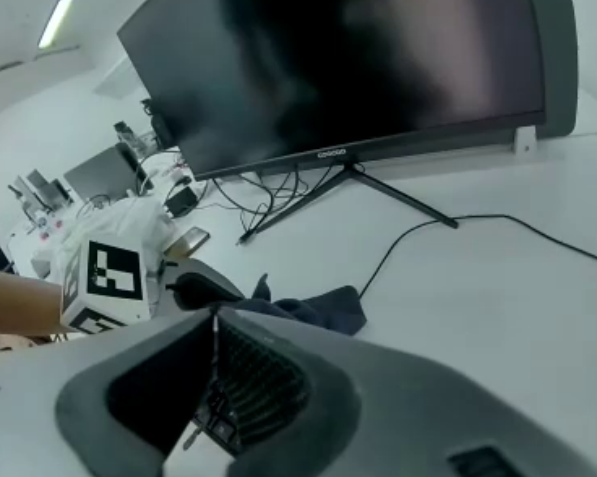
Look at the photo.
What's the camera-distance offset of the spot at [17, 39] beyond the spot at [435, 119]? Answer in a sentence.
How much farther the spot at [17, 39] is than the spot at [435, 119] from the camera: 851 mm.
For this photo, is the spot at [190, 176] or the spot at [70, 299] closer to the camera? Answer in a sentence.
Weighing the spot at [190, 176] against the spot at [70, 299] for camera distance, the nearer is the spot at [70, 299].
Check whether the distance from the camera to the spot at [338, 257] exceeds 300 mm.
Yes
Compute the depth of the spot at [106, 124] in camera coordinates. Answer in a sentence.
The camera sees the spot at [106, 124] at a depth of 2895 mm.
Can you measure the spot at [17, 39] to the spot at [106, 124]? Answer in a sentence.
The 3D distance between the spot at [17, 39] and the spot at [106, 124] comes to 1994 mm.
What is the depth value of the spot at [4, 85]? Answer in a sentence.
Relative to the camera, the spot at [4, 85] sits at a depth of 1392 mm.
